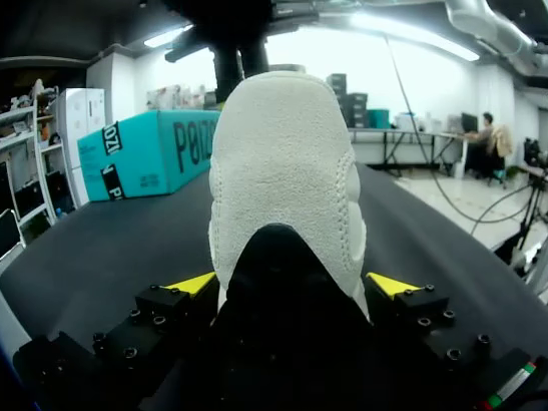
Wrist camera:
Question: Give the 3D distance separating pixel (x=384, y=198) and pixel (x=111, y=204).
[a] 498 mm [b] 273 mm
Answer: [a]

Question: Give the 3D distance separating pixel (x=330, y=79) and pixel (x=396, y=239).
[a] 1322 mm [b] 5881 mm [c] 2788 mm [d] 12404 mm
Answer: [c]

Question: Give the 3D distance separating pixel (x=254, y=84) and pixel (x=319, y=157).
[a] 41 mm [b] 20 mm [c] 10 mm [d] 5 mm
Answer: [a]

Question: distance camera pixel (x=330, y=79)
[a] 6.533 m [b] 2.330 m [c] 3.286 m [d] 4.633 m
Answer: [b]

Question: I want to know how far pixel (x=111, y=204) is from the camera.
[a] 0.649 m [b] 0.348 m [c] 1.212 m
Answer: [b]

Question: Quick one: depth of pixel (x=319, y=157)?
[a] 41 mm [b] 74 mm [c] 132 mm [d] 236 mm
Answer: [b]

